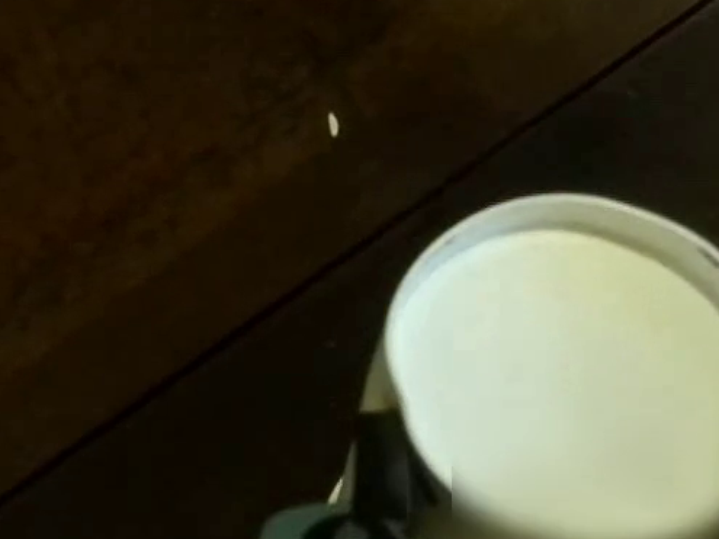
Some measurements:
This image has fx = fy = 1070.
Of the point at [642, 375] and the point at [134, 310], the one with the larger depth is the point at [134, 310].
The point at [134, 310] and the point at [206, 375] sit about 38 millimetres from each other.
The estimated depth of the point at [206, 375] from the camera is 415 millimetres.
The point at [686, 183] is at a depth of 394 millimetres.
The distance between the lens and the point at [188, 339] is 414 millimetres.
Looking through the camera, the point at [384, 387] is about 160 millimetres away.
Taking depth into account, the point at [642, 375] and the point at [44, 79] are 330 millimetres apart.
